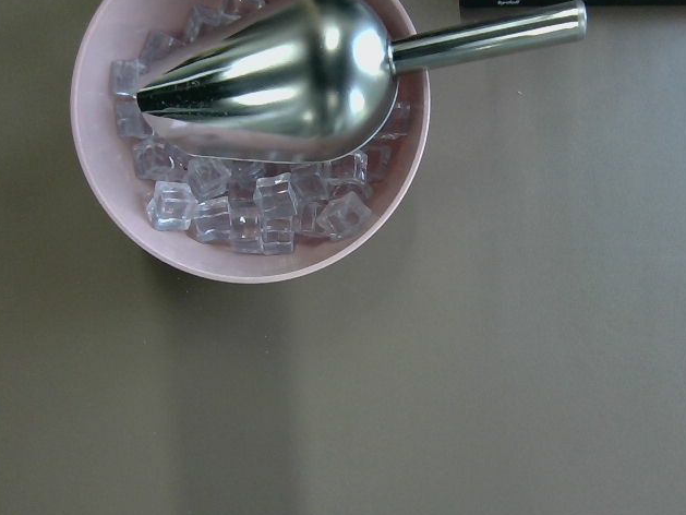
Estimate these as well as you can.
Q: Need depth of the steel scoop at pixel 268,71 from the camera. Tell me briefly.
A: About 27.7 cm from the camera.
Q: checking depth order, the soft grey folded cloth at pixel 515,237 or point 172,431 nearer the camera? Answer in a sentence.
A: I can't spot any soft grey folded cloth.
